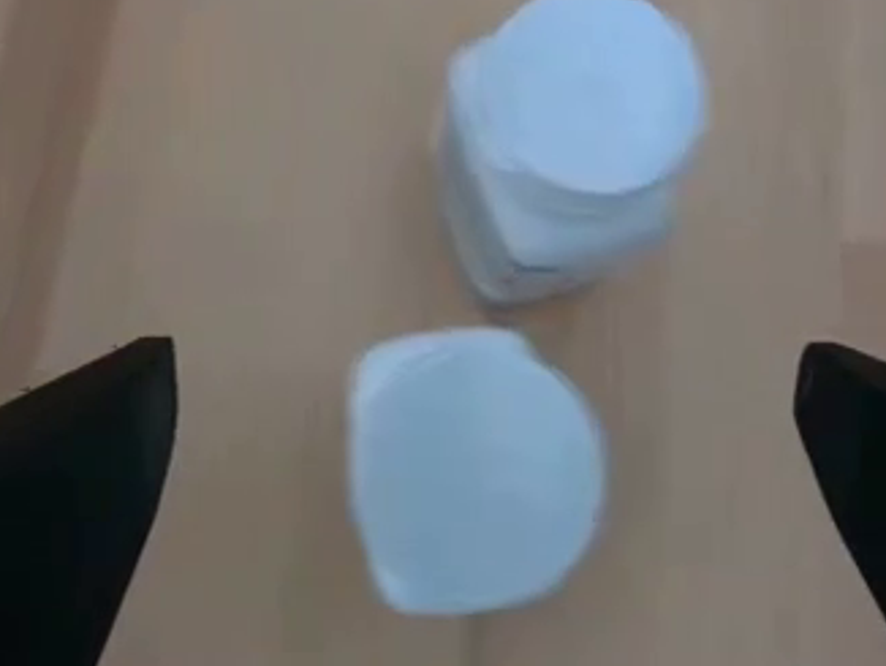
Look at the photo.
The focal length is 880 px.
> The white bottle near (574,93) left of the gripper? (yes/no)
No.
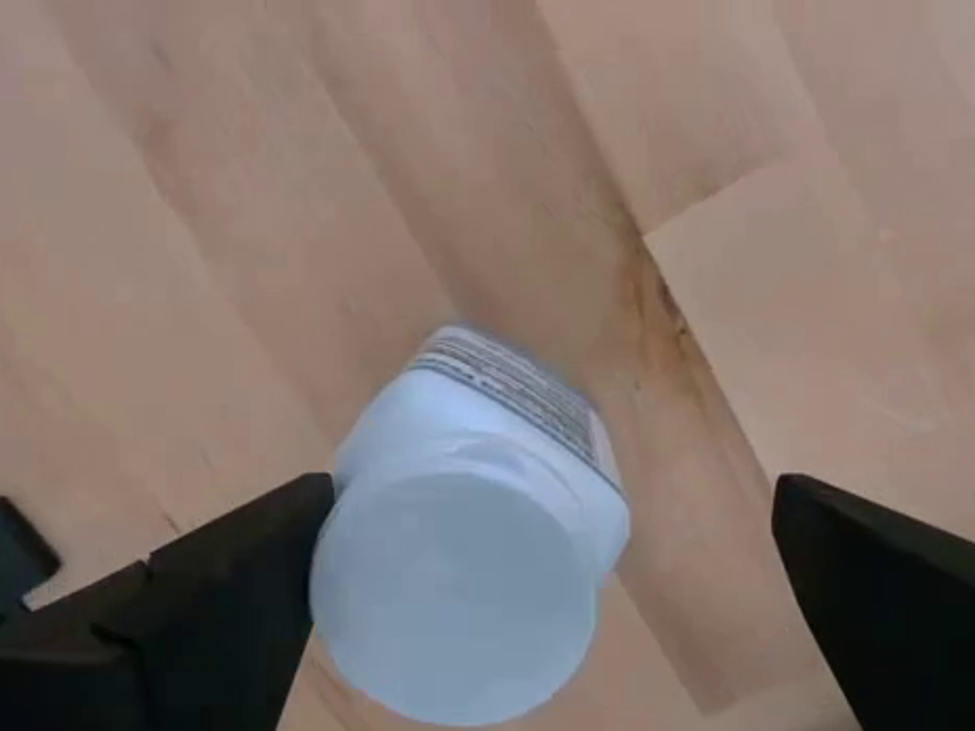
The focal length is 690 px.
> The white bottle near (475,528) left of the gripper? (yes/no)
Yes.
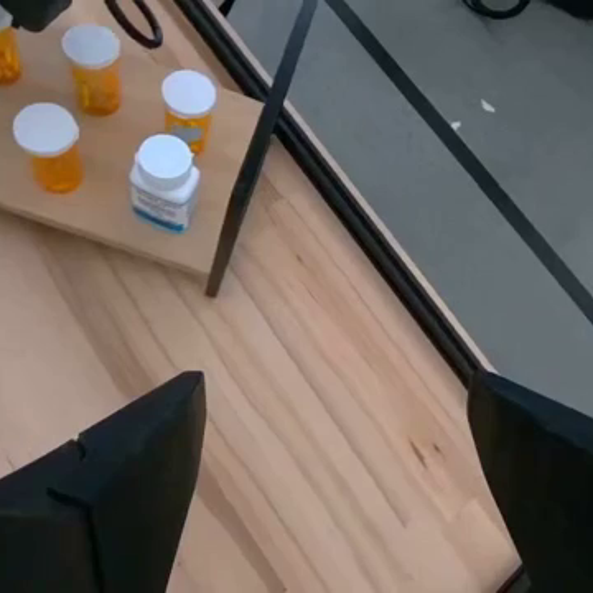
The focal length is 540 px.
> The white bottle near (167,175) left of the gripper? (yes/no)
Yes.
